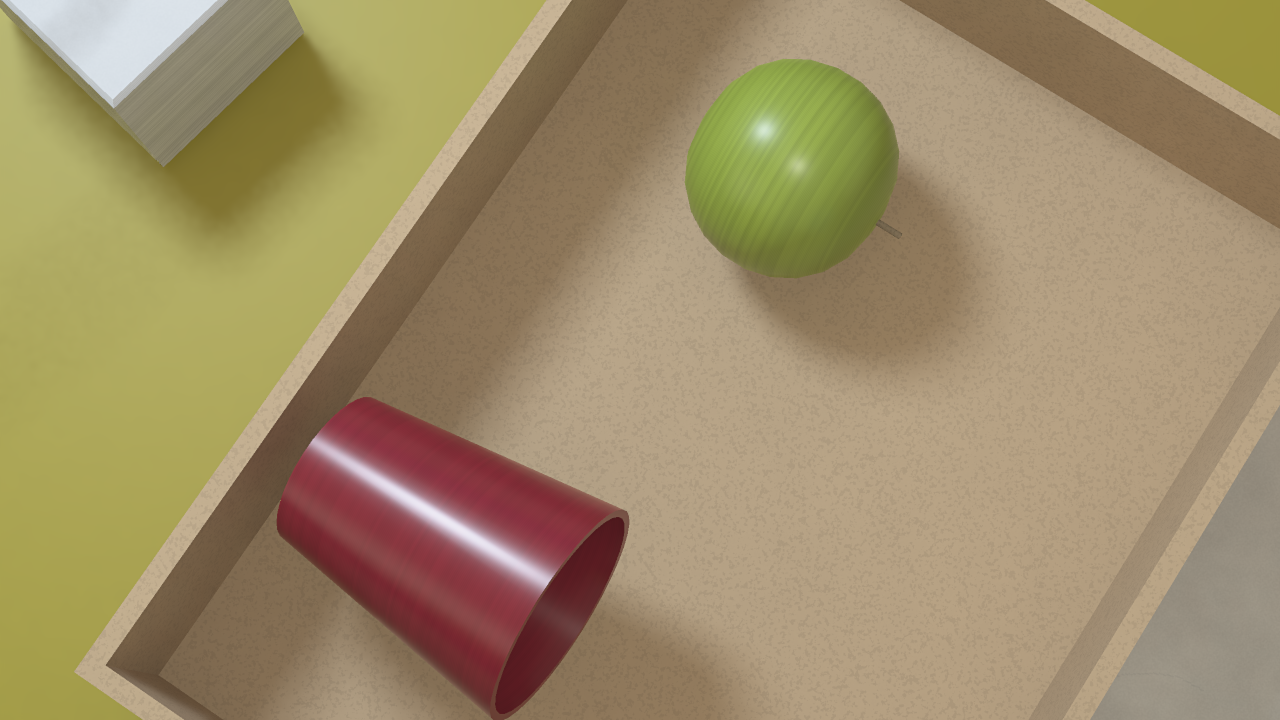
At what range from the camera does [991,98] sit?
794 mm

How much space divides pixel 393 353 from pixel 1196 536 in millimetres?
310

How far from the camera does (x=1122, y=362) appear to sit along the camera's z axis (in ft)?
2.53

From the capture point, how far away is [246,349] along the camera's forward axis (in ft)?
2.57

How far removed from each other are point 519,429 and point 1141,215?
10.23 inches

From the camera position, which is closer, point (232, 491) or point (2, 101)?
point (232, 491)

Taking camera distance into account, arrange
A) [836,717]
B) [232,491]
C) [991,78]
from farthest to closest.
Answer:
[991,78] → [836,717] → [232,491]

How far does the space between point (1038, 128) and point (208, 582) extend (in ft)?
1.21

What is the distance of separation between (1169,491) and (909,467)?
0.10m

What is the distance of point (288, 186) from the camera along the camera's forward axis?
796 mm

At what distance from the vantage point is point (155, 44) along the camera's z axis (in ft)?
2.39

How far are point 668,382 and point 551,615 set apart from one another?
0.350ft

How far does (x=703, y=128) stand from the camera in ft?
2.39

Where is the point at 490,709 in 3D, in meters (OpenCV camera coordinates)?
(-0.050, 0.117, 0.665)

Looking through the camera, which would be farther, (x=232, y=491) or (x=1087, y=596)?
(x=1087, y=596)

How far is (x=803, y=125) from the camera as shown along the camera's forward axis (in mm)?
707

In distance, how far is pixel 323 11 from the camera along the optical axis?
2.659 feet

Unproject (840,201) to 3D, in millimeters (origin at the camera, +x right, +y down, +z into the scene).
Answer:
(72, -57, 711)

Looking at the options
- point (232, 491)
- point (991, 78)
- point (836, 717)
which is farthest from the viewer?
point (991, 78)

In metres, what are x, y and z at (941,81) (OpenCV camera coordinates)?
(0.121, -0.112, 0.795)

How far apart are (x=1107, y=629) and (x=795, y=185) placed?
192mm

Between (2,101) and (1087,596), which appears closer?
(1087,596)

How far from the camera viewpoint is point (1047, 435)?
76.6 cm
